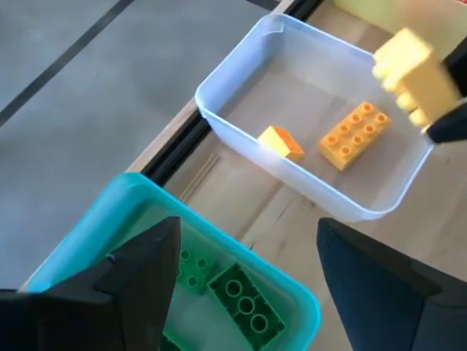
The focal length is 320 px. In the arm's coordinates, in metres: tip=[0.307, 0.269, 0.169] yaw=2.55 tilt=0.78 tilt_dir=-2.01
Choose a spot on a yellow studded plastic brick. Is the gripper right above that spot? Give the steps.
Yellow studded plastic brick: at (358, 130)
Where the gripper would land: (269, 284)
Offset right in the image ≈ 0.090 m
Offset up in the image ≈ 0.134 m
Image right, in the arm's axes = (cos(yaw), sin(yaw)) = (cos(2.55), sin(2.55)) = (-0.830, 0.558)
Image up, in the arm's axes = (-sin(yaw), cos(yaw)) = (-0.558, -0.830)
Move = offset right * image right + offset up * image up = 0.090 * (-0.830, 0.558) + 0.134 * (-0.558, -0.830) = (-0.149, -0.061) m
Target = tip + move = (0.307, 0.269) + (-0.149, -0.061) = (0.158, 0.208) m
Length of the move = sqrt((-0.149)^2 + (-0.061)^2) = 0.161 m
Lined up (within 0.02 m)? 0.161 >= 0.02, so no
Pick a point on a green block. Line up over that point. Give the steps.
Green block: at (259, 323)
Where the gripper would land: (269, 284)
Offset right in the image ≈ -0.010 m
Offset up in the image ≈ -0.031 m
Image right, in the arm's axes = (cos(yaw), sin(yaw)) = (cos(2.55), sin(2.55)) = (-0.830, 0.558)
Image up, in the arm's axes = (-sin(yaw), cos(yaw)) = (-0.558, -0.830)
Move = offset right * image right + offset up * image up = -0.010 * (-0.830, 0.558) + (-0.031) * (-0.558, -0.830) = (0.026, 0.020) m
Target = tip + move = (0.307, 0.269) + (0.026, 0.020) = (0.333, 0.289) m
Length of the move = sqrt(0.026^2 + 0.020^2) = 0.033 m
Lined up before the move (within 0.02 m)? 0.033 >= 0.02, so no
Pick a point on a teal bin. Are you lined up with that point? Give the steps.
Teal bin: at (133, 204)
Where the gripper would land: (269, 284)
Offset right in the image ≈ -0.122 m
Offset up in the image ≈ 0.071 m
Image right, in the arm's axes = (cos(yaw), sin(yaw)) = (cos(2.55), sin(2.55)) = (-0.830, 0.558)
Image up, in the arm's axes = (-sin(yaw), cos(yaw)) = (-0.558, -0.830)
Move = offset right * image right + offset up * image up = -0.122 * (-0.830, 0.558) + 0.071 * (-0.558, -0.830) = (0.062, -0.127) m
Target = tip + move = (0.307, 0.269) + (0.062, -0.127) = (0.369, 0.142) m
Length of the move = sqrt(0.062^2 + (-0.127)^2) = 0.141 m
Lined up (within 0.02 m)? 0.141 >= 0.02, so no
